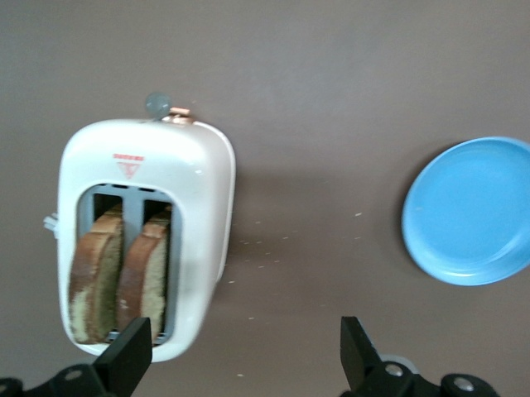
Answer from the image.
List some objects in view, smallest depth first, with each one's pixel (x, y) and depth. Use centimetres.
- bread slice: [94, 271], 23.4 cm
- bread slice: [141, 292], 23.7 cm
- white toaster: [178, 161], 25.4 cm
- blue plate: [465, 221], 43.2 cm

